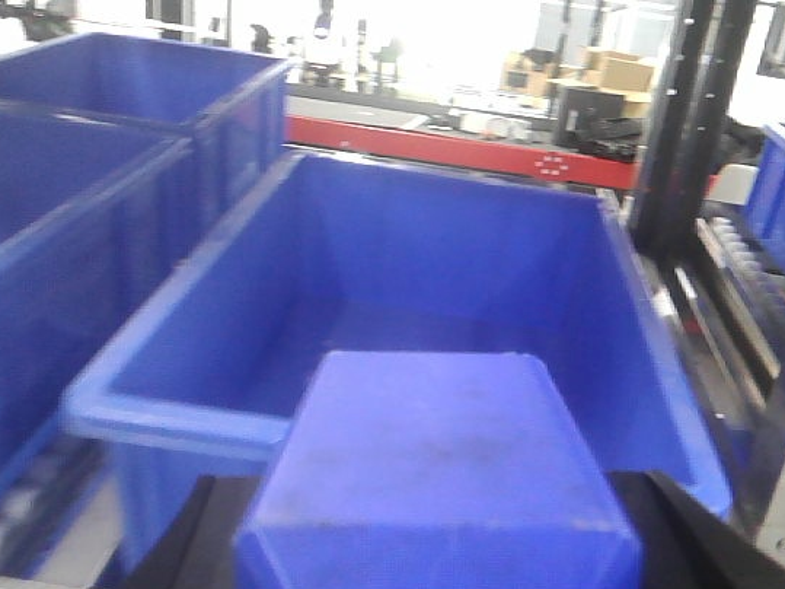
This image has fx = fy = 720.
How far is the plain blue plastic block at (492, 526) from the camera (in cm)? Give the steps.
Actual span ≈ 3.8 cm
Endpoints: (243, 526), (628, 526)
Span in pixels = 628 − 243 = 385 px
Depth = focal length × actual span / span in pixels = 720 × 3.8 / 385 = 7.1 cm
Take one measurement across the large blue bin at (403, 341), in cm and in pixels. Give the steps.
Actual span ≈ 38.8 cm
Endpoints: (87, 368), (658, 320)
Span in pixels = √((658 − 87)² + (368 − 320)²) = 573 px
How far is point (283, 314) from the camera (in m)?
0.761
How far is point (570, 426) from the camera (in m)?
0.093
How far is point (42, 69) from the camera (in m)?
1.008
